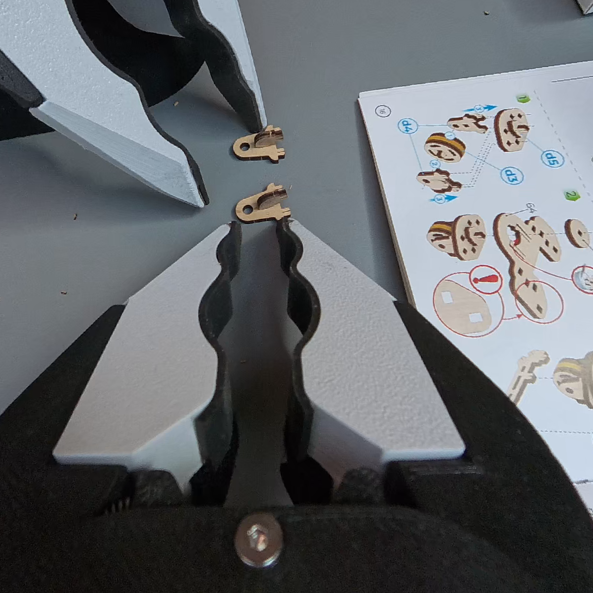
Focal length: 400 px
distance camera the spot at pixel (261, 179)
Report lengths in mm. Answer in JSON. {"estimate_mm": 158}
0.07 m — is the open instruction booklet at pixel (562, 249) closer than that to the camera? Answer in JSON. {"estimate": false}
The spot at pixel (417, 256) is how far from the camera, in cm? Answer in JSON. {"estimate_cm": 14.4}
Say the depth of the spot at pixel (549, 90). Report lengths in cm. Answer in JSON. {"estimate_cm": 16.5}
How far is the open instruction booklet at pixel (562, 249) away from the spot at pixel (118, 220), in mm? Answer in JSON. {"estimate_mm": 163}
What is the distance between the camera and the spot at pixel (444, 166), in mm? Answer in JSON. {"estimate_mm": 155}
